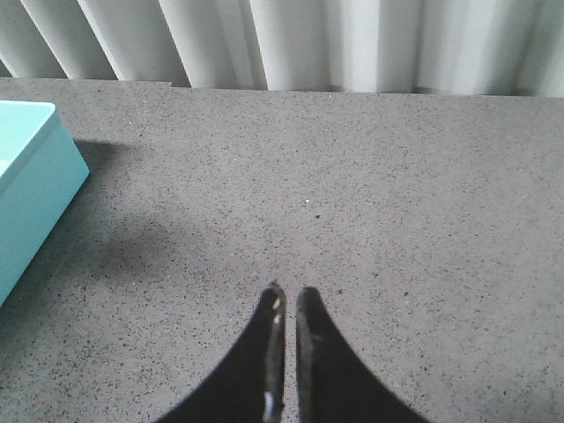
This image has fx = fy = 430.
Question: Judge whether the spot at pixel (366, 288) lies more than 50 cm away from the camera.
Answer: No

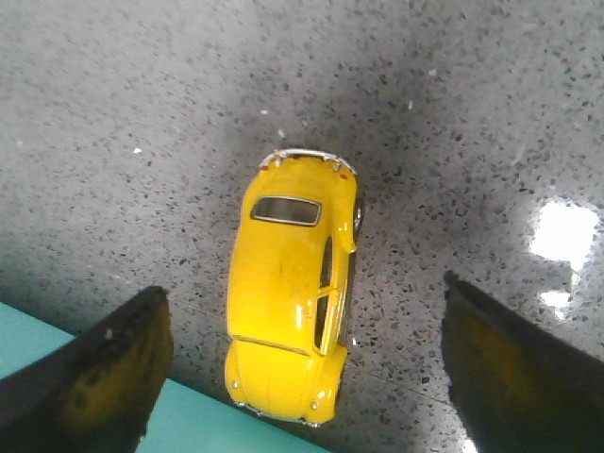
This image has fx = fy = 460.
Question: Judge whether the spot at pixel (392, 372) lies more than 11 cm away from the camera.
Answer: Yes

